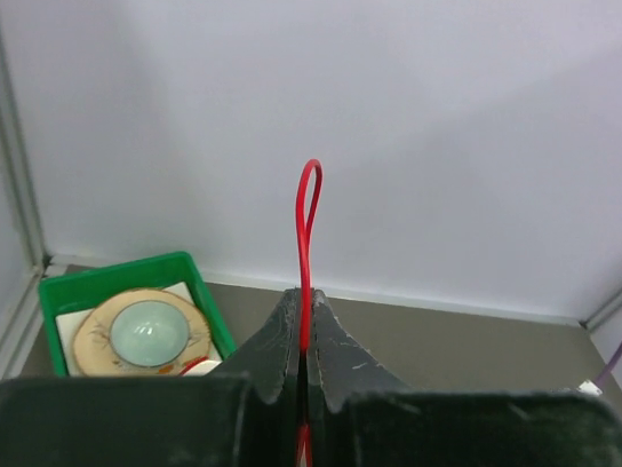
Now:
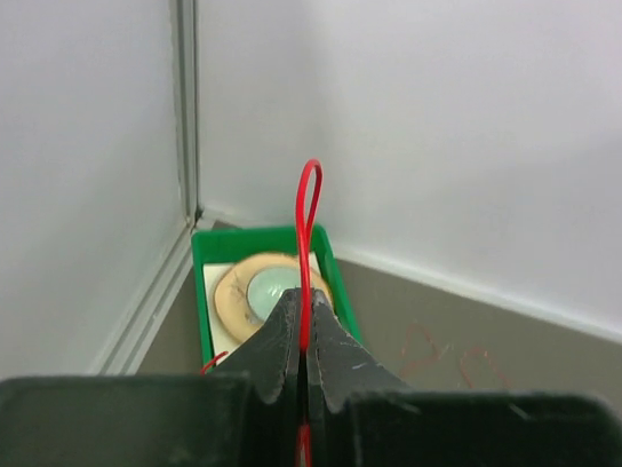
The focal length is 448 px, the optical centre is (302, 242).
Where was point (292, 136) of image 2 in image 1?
[137, 163]
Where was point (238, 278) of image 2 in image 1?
[99, 323]
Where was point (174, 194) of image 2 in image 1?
[10, 242]
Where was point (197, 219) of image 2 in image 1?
[46, 267]
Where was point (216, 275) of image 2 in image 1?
[73, 324]
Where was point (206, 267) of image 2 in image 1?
[60, 318]
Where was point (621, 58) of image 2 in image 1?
[427, 60]
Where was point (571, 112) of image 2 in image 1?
[397, 111]
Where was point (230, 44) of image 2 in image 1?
[49, 70]
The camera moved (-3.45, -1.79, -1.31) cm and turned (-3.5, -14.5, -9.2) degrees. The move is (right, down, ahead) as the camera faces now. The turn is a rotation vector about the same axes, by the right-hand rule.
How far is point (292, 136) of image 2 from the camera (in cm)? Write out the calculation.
Match in image 1: (137, 163)
Lens distortion: small
Without the rotation = (137, 163) rotated by (3.5, 14.5, 9.2) degrees = (271, 124)
Disparity in x = 271 − 292 = -21 px
Pixels from centre = 271 − 302 = -31 px
Depth = (focal length × move right − pixels from centre × move ahead) ÷ disparity = (448 × (-3.45) − (-31) × (-1.31)) ÷ (-21) = (-1545.6 − 40.61) ÷ (-21) = -1586.21 ÷ (-21) = 75.5 cm
